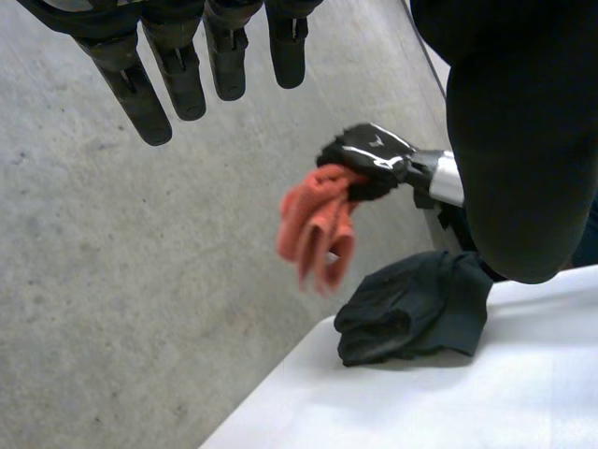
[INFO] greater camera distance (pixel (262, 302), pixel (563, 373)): pixel (262, 302)
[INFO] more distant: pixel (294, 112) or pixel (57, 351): pixel (294, 112)
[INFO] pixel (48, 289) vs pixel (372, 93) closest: pixel (48, 289)
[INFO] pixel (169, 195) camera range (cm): 75.6
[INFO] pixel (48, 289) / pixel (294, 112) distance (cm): 84.9
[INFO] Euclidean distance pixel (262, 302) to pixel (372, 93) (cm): 119.4
